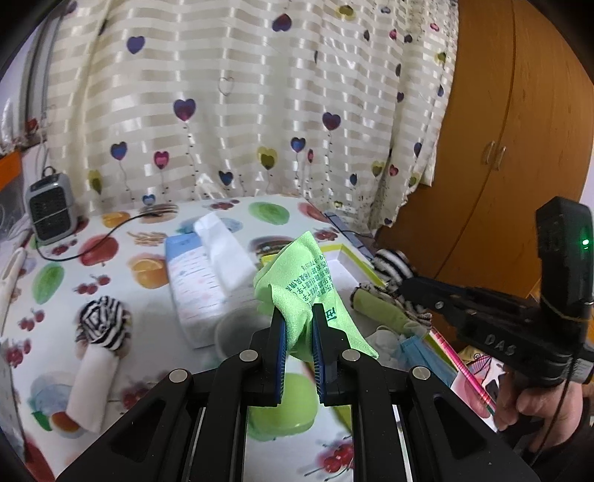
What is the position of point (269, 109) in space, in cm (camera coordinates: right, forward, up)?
(-7.5, 54.4, 39.4)

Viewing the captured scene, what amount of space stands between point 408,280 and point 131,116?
62.2 cm

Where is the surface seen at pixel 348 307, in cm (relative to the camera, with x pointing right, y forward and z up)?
(7.5, 31.5, -7.9)

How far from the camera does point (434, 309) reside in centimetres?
13.5

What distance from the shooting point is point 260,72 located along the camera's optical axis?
1.505ft

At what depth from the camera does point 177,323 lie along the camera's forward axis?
0.241m

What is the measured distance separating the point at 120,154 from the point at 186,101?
21.5 cm

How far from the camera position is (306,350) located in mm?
115

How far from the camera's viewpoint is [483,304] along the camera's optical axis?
14.3 cm

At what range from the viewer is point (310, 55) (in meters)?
0.437

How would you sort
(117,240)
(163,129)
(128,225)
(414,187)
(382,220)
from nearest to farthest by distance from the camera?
(117,240) < (128,225) < (163,129) < (414,187) < (382,220)

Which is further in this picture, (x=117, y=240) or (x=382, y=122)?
(x=382, y=122)

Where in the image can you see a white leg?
[96, 340]

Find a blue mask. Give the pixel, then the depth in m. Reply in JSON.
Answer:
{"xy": [423, 352], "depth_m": 0.201}

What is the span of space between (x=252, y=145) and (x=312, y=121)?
0.203 m

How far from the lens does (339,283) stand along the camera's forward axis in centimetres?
35.5

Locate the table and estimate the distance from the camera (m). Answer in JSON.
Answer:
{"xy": [111, 237], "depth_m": 0.330}

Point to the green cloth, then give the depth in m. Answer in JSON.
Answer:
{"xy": [308, 274], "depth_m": 0.130}

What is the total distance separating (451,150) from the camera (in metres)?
0.718

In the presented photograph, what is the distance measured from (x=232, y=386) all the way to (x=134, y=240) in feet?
1.293

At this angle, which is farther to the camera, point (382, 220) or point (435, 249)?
point (382, 220)

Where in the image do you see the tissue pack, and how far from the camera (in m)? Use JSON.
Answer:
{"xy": [200, 281], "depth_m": 0.214}
